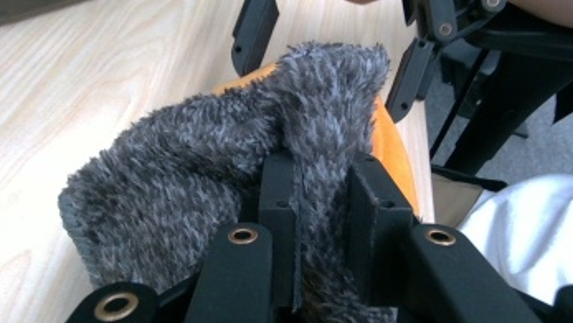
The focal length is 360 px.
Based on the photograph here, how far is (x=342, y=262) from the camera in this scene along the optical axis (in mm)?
93

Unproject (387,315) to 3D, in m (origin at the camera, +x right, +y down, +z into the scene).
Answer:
(0.026, 0.040, 0.093)

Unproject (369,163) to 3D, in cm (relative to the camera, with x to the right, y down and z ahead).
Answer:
(2.1, 0.1, 9.2)

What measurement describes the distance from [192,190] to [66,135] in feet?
0.534

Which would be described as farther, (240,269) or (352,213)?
(352,213)

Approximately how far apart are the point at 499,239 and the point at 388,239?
303mm

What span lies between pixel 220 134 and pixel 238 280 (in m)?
0.047

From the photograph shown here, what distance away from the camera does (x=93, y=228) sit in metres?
0.122

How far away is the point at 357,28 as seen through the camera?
35.6cm

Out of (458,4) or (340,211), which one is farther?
(458,4)

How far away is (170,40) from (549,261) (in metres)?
0.354

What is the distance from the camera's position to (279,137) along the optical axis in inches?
3.89

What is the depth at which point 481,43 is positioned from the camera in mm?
329

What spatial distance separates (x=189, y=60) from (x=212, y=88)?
1.30 inches

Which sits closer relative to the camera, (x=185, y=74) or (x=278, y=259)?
(x=278, y=259)

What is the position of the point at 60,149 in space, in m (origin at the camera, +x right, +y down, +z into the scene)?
(-0.138, -0.008, 0.218)

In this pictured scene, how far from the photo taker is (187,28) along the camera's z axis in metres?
0.300

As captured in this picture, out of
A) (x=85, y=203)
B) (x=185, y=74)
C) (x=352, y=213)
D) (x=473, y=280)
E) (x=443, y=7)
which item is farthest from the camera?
(x=185, y=74)

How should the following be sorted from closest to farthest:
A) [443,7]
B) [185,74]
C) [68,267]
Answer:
[443,7], [68,267], [185,74]

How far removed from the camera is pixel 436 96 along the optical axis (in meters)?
1.387

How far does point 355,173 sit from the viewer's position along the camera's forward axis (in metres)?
0.088

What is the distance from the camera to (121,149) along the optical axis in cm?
11.4
